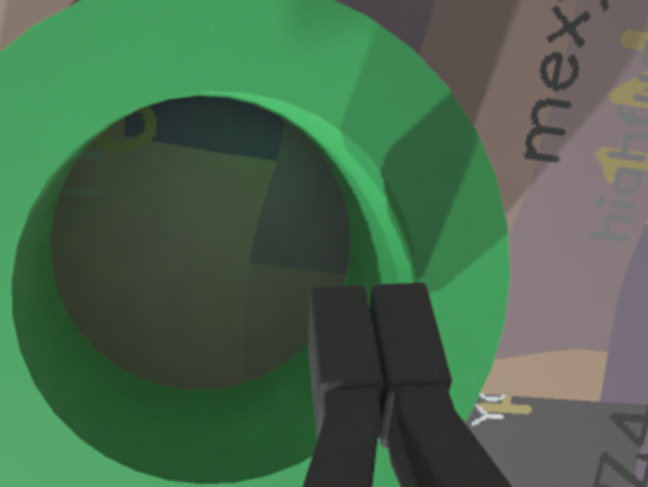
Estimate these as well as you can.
More than 17 cm between the camera and the surface at (66, 58)?
nope
Need to know the nearer one: the surface at (117, 196) or the surface at (173, 31).
the surface at (173, 31)
depth of the surface at (243, 15)
12.1 cm
Is the surface at (211, 264) more distant from the camera than 30 cm?
nope
Any idea how far the surface at (243, 15) is from the surface at (131, 140)?
5.8 cm
